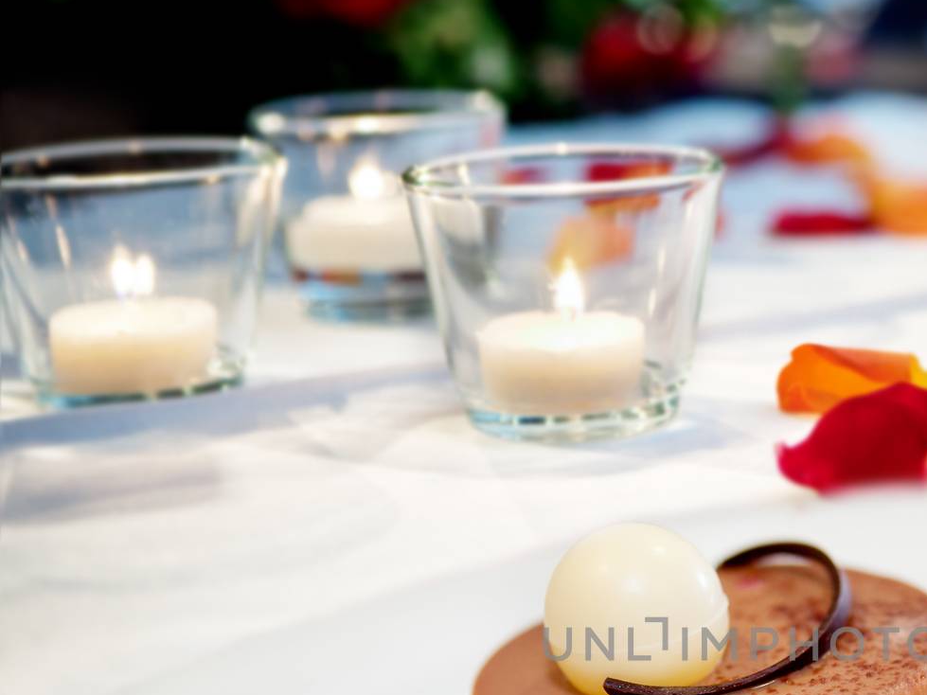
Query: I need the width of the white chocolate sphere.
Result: 25 millimeters
